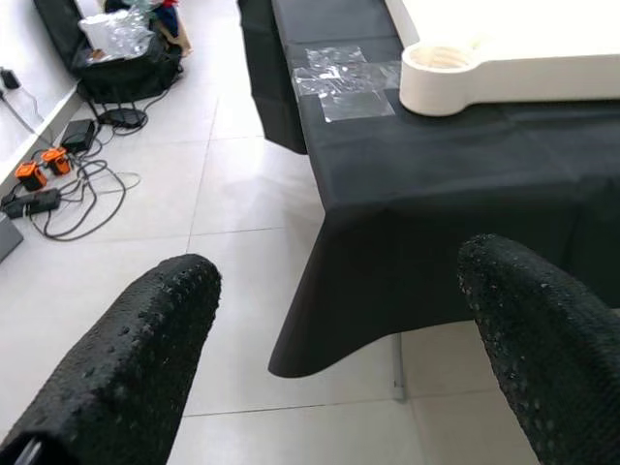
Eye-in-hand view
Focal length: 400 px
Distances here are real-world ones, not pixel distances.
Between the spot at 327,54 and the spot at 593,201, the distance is 0.272 m.
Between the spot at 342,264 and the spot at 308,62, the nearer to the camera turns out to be the spot at 342,264.
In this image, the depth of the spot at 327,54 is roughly 0.395 m.
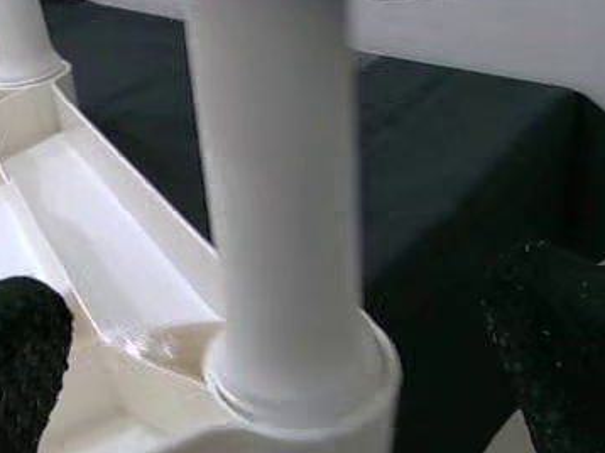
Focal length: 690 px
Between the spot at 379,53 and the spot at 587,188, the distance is 0.192 m.
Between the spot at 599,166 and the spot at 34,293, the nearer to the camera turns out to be the spot at 34,293.
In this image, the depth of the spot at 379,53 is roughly 0.555 m.
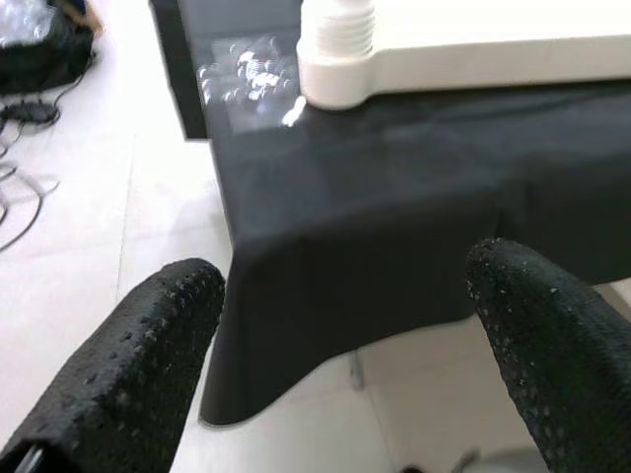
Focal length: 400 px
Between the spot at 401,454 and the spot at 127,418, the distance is 0.842 m.
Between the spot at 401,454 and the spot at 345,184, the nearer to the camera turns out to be the spot at 345,184.
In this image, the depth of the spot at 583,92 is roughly 0.292 m.
